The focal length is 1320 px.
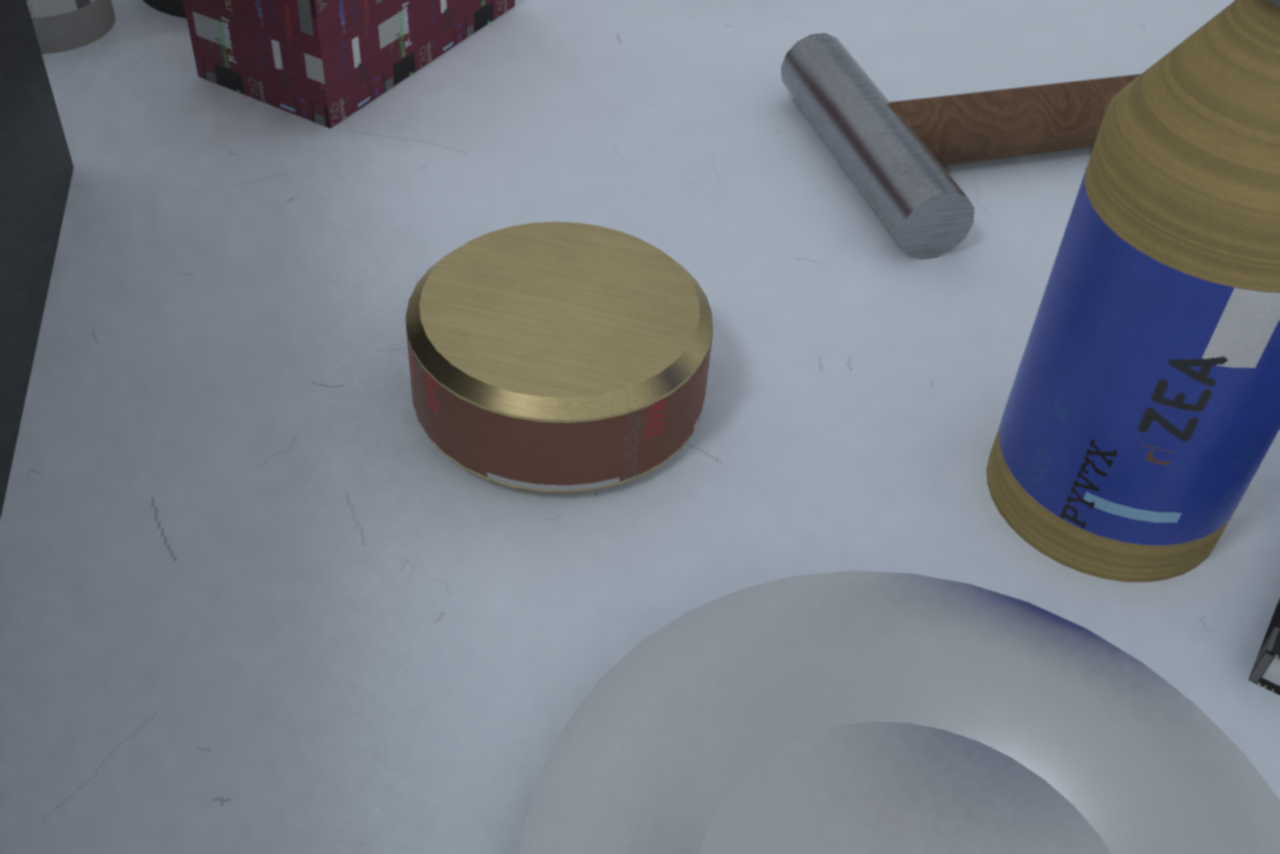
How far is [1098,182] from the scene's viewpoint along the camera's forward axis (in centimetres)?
29.7

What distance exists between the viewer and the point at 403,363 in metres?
0.39

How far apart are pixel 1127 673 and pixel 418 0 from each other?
1.156 ft

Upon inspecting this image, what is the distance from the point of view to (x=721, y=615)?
31.3 centimetres

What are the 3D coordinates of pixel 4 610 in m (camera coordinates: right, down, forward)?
(-0.155, 0.045, 0.321)

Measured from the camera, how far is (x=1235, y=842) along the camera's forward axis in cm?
27.9

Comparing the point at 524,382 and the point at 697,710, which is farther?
the point at 524,382

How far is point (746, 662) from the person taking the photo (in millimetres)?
307

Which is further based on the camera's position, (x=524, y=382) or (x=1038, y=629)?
(x=524, y=382)

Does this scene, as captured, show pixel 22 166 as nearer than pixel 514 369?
No

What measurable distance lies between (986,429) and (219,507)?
0.22 m

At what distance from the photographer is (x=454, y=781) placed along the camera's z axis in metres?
0.29

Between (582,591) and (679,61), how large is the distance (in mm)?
278

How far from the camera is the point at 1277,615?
33.1cm

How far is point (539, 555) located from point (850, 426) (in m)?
0.10

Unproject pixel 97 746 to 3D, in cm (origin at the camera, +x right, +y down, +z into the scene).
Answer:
(-12.2, 7.2, 29.5)

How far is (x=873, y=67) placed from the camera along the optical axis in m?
0.54
